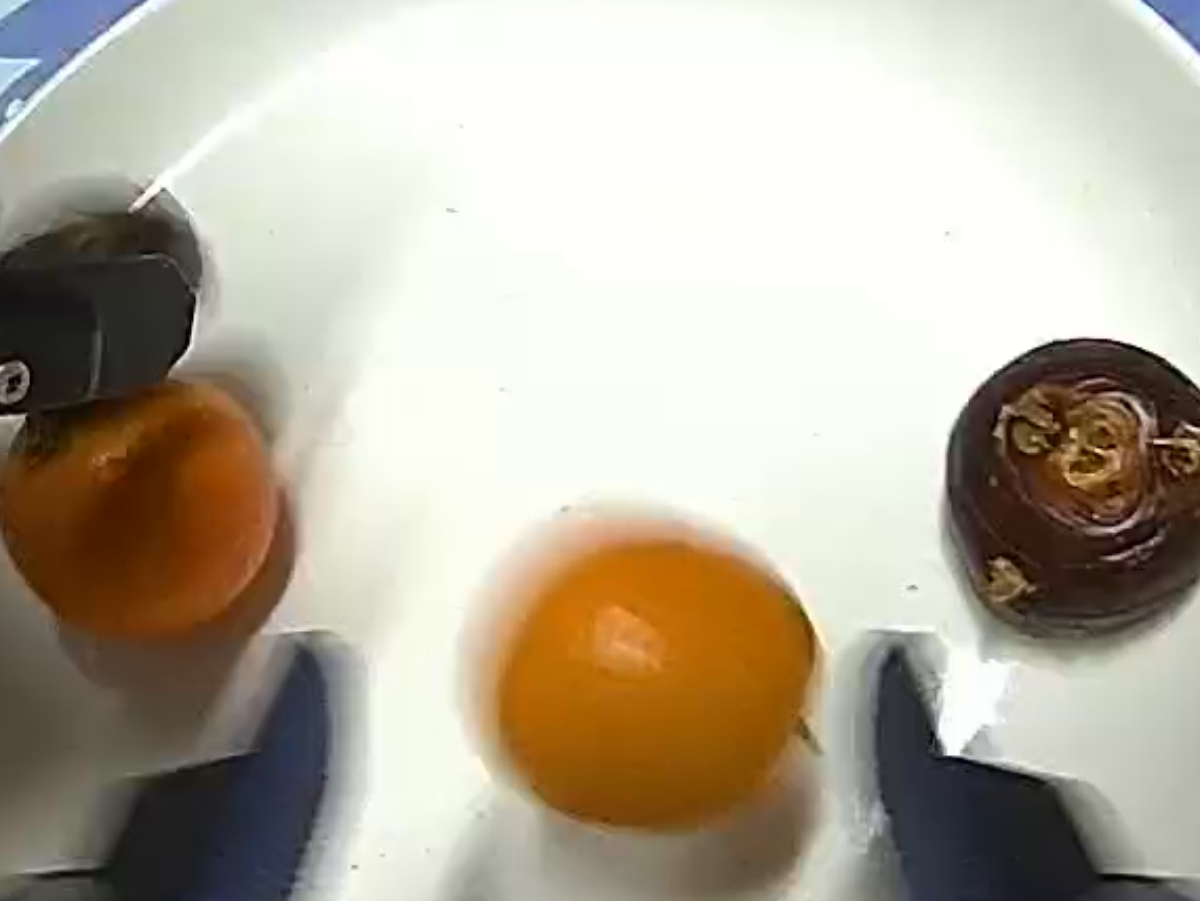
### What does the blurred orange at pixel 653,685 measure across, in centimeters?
Roughly 3.3 cm.

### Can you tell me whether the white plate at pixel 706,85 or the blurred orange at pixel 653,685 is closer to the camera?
The blurred orange is the nearer one.

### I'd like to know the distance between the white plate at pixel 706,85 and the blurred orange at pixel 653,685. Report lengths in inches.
5.3 in or so.

